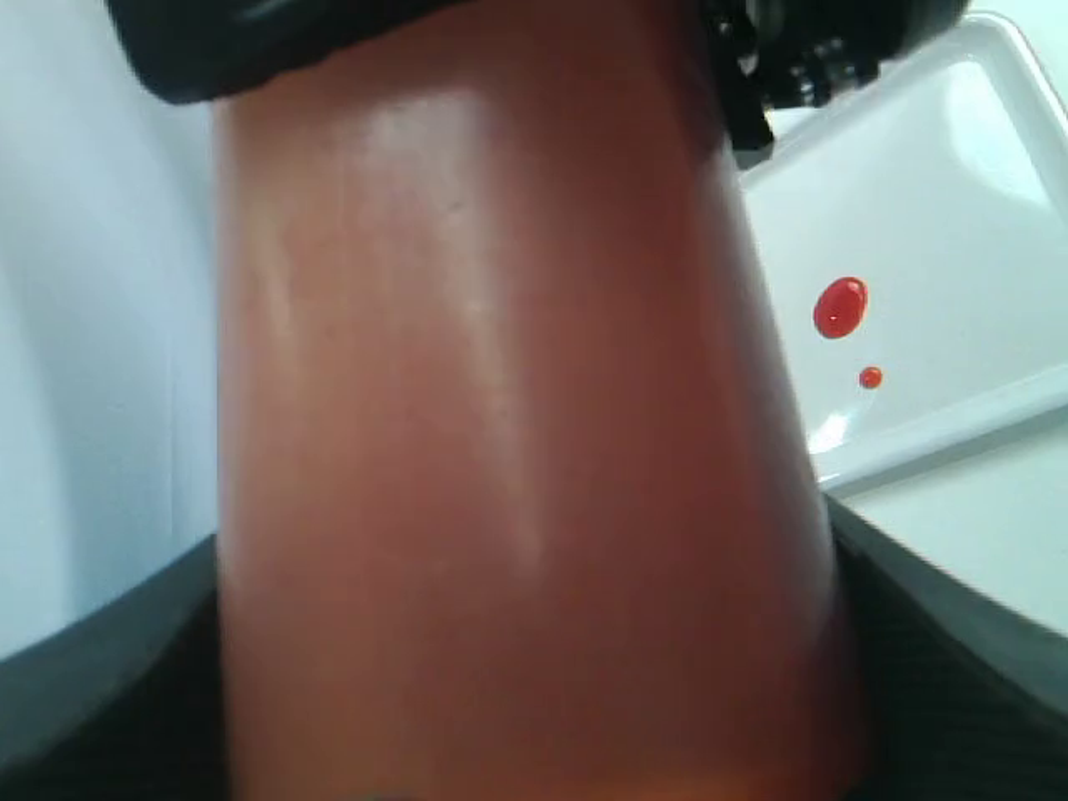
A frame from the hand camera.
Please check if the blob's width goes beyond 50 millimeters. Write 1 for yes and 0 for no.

0

